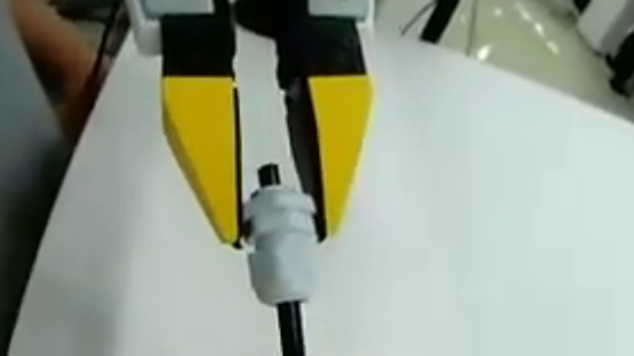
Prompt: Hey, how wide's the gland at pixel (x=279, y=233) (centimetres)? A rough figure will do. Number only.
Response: 2

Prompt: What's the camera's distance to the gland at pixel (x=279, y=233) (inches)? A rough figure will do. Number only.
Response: 5

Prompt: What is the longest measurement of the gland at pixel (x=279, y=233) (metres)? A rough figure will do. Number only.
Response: 0.03

